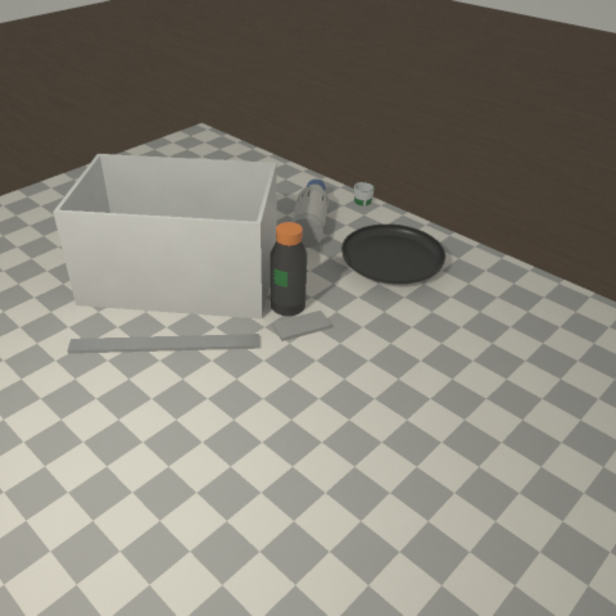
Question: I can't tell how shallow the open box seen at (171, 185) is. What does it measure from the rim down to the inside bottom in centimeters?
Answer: 13

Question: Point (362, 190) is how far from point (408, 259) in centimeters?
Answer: 19

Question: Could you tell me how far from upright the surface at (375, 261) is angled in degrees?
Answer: 90

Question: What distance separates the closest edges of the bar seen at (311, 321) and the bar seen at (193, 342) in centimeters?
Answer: 2

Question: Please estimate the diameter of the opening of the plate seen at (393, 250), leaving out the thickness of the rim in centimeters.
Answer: 14

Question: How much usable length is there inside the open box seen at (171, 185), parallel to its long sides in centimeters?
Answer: 23

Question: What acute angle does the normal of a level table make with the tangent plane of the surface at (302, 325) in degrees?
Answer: 88

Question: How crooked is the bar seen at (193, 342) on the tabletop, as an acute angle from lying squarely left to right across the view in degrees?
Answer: 4

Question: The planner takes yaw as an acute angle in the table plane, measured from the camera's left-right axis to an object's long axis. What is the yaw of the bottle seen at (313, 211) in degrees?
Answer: 83

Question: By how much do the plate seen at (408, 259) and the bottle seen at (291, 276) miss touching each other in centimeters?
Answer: 8

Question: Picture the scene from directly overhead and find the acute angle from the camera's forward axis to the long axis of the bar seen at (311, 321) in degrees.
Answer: 64

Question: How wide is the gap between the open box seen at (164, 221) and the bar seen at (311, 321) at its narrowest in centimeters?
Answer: 2

